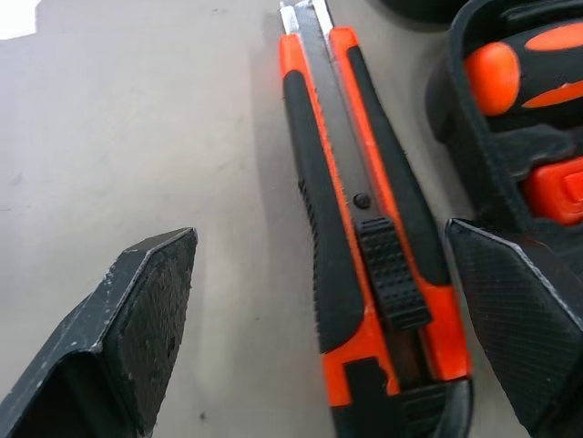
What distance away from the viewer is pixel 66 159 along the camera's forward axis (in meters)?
0.124

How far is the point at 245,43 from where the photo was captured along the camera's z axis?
140 millimetres

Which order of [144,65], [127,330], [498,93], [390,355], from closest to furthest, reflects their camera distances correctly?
[127,330]
[390,355]
[498,93]
[144,65]

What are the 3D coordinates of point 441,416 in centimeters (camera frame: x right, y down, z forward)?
(3.6, 4.7, 8.6)

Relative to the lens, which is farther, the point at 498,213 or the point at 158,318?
the point at 498,213

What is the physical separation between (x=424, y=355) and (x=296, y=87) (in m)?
0.092

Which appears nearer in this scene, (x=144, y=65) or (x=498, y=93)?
(x=498, y=93)

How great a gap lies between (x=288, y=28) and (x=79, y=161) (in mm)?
91

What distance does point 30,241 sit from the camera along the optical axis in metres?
0.114

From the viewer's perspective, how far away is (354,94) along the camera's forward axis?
11.8 centimetres

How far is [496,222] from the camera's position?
10.1 cm

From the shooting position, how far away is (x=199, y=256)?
0.364 ft

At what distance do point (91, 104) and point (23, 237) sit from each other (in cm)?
5.3

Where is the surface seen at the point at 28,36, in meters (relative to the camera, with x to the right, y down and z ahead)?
(-0.104, -0.073, 0.143)

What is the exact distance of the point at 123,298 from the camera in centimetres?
6.3

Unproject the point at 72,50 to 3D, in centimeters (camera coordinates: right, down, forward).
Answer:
(-8.6, -6.6, 14.1)

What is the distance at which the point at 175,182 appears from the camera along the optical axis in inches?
4.73

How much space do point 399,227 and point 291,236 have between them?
0.033 m

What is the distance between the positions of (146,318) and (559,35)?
140 millimetres

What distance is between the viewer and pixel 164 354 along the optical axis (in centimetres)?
7.5

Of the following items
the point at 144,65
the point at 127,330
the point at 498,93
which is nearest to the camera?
the point at 127,330
